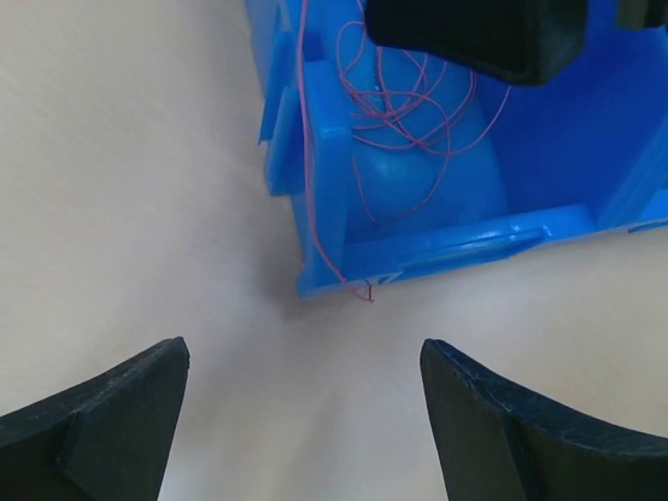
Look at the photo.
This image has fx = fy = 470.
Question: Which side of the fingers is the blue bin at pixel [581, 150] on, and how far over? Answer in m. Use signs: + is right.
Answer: 0.128

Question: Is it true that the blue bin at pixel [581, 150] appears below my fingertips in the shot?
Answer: no

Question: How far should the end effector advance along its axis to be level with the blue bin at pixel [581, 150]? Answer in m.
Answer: 0.110

